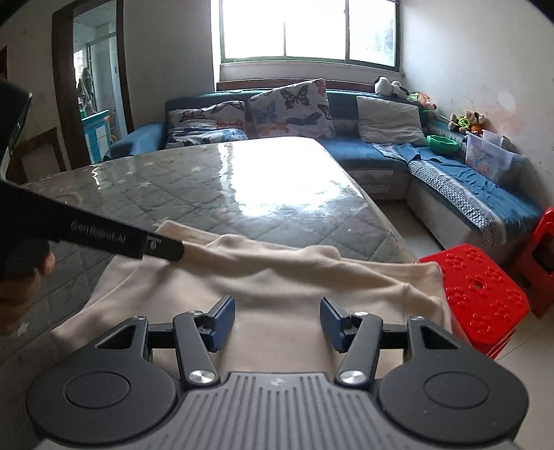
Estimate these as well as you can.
Along the viewing direction, how far away is the point at (162, 251)?
0.16 m
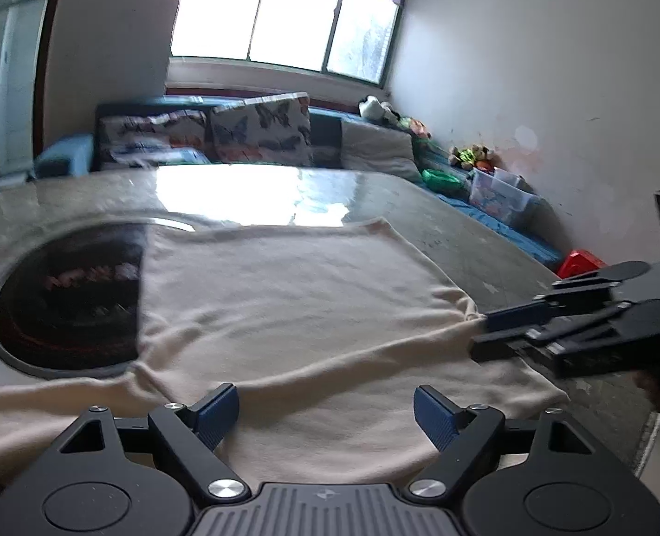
Along the viewing direction, how far away is the point at (440, 31)?
2.29 m
